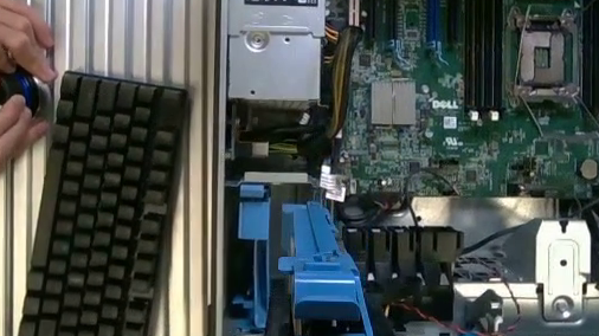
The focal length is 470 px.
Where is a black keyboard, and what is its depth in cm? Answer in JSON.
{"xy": [104, 218], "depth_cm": 44.5}
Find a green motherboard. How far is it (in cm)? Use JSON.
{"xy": [451, 117], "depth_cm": 47.1}
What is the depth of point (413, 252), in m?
0.405
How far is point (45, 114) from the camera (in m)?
0.475
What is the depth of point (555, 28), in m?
0.476
